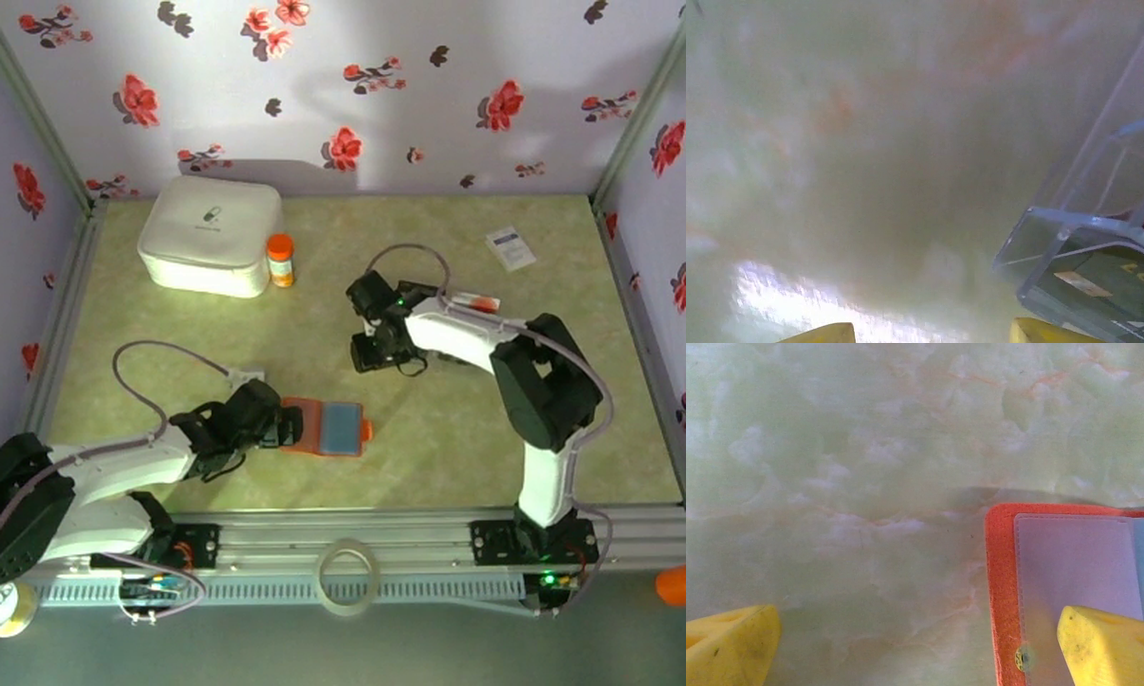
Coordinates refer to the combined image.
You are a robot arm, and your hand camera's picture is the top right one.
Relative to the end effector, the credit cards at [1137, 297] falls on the right.
